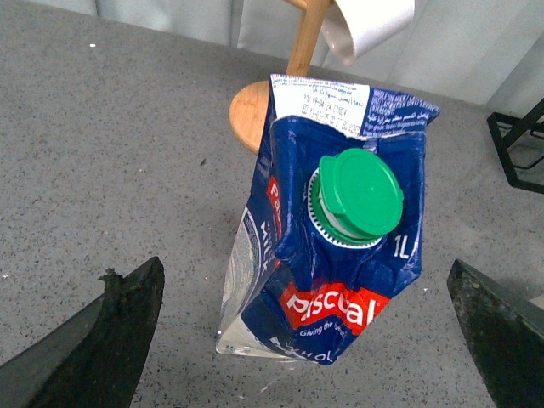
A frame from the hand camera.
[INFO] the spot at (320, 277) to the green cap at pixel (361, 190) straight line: 3.3 centimetres
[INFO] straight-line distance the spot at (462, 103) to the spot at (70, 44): 56.1 centimetres
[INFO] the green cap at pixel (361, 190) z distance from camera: 10.9 centimetres
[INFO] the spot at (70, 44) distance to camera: 42.5 centimetres
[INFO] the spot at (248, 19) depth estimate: 45.2 centimetres
